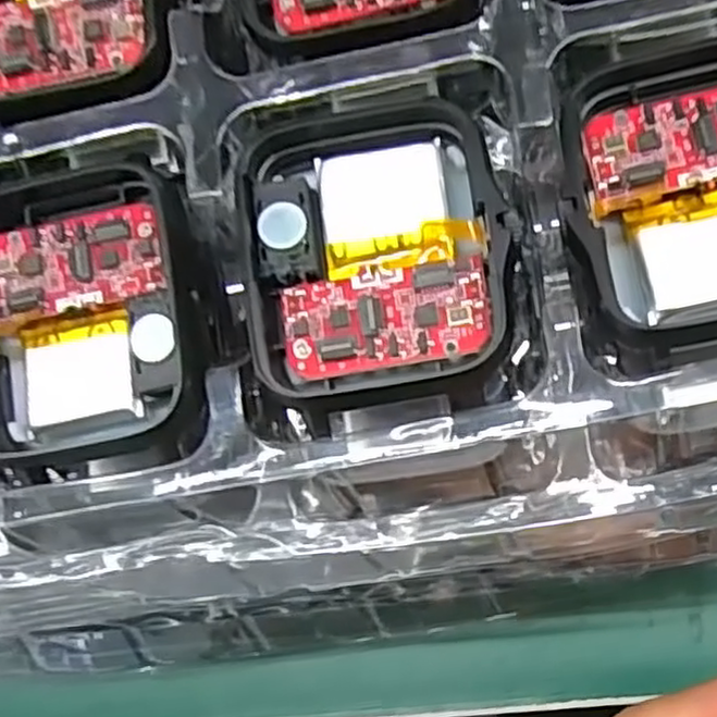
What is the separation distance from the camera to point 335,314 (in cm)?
11.7

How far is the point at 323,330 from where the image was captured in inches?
4.60

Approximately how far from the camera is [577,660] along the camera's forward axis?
0.585ft

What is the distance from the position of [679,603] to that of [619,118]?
0.12 m

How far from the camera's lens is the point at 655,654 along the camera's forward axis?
0.568ft

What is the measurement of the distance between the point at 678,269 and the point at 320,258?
0.170 ft

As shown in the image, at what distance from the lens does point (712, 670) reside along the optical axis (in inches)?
6.59

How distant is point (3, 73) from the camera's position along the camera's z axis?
0.488 ft

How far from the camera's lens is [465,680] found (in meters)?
0.19

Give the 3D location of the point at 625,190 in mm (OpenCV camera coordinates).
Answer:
(38, -23, 110)

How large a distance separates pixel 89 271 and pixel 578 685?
14.0 cm

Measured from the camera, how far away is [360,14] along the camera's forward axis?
134 millimetres

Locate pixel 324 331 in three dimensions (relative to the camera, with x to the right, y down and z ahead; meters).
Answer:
(-0.004, -0.003, 0.117)

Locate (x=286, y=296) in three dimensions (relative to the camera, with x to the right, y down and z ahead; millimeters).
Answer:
(-9, -7, 121)

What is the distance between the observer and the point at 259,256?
0.401 ft
